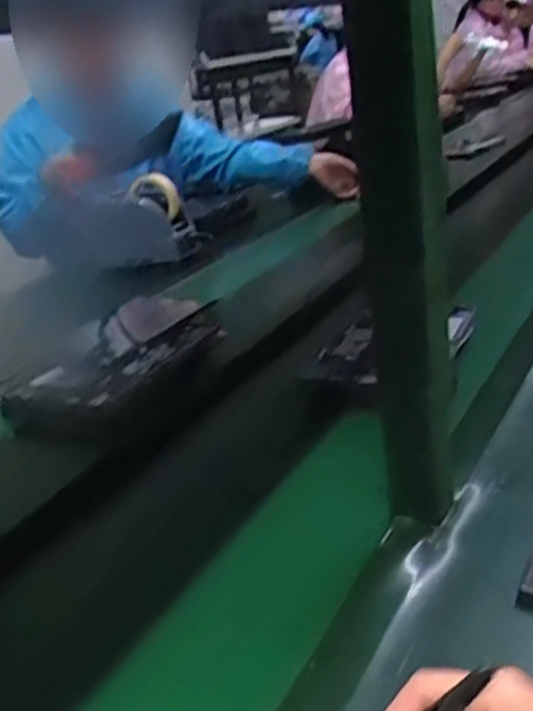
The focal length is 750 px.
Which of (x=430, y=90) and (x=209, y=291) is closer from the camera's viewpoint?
(x=430, y=90)

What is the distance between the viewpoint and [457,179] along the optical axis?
103.19 inches

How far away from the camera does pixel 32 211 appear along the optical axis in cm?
180.6

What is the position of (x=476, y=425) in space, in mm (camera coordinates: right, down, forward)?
(273, 91, 947)

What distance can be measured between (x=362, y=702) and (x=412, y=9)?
1.339 feet

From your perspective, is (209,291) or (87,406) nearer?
(87,406)

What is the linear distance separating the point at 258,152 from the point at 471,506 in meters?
1.552

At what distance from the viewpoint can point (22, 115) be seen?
1.989m

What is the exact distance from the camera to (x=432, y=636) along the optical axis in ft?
1.529

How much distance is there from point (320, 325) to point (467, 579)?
51.3 centimetres

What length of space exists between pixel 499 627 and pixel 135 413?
20.99 inches

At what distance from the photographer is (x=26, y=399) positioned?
0.958 meters

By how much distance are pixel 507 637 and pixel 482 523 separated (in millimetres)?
137

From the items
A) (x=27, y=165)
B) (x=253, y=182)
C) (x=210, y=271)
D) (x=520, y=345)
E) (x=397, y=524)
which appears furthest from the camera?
(x=253, y=182)

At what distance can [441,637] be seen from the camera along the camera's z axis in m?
0.465

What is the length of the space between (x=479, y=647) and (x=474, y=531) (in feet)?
0.445

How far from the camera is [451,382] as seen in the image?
0.560 meters

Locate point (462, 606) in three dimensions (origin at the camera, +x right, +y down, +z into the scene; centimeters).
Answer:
(13.7, 17.6, 49.8)

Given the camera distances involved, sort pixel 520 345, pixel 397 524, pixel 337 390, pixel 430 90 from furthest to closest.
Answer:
1. pixel 520 345
2. pixel 337 390
3. pixel 397 524
4. pixel 430 90

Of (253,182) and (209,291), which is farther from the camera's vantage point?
(253,182)

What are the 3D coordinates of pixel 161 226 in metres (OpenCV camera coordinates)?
(-0.203, -0.248, 1.547)

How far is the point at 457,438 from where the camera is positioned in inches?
37.17

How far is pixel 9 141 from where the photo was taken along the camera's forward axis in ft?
6.203
